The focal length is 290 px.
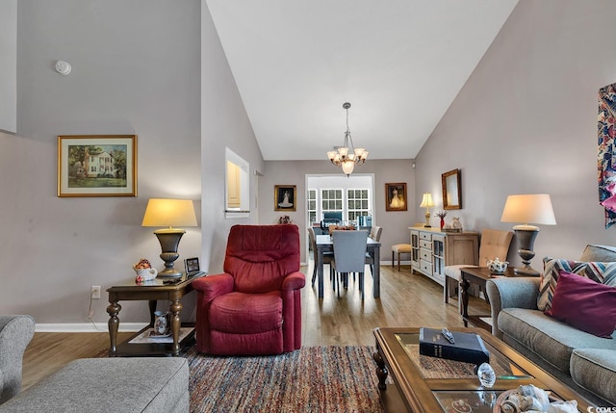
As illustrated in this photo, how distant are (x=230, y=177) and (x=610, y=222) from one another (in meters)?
4.48

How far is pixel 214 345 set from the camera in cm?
227

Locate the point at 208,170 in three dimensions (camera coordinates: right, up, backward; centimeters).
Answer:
(-107, 38, -306)

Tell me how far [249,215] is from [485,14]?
4287 mm

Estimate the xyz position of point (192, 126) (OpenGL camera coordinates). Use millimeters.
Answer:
(-1173, 808, -2893)

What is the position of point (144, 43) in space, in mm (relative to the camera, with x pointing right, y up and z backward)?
(-1645, 1640, -2885)

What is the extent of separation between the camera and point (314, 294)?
4.07 meters

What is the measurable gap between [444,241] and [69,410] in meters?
4.06

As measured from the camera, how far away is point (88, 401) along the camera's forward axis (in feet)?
3.37

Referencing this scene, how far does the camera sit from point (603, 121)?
7.09 feet

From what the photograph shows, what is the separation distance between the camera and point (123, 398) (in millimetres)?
1056

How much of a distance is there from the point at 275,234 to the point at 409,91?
10.3 ft

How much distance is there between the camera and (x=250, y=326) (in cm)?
223

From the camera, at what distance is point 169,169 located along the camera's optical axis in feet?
9.46

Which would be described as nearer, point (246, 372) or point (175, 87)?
point (246, 372)

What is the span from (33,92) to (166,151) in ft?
4.79

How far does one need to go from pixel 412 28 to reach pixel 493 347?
3.40 metres

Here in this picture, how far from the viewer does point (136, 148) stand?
9.46ft

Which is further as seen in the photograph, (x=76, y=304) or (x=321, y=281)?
(x=321, y=281)

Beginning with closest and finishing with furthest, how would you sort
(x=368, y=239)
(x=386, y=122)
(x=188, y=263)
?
(x=188, y=263) → (x=368, y=239) → (x=386, y=122)

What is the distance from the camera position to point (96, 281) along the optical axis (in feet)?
9.38

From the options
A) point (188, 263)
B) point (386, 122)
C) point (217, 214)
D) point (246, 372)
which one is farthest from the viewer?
point (386, 122)

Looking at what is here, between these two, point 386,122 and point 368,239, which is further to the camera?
point 386,122
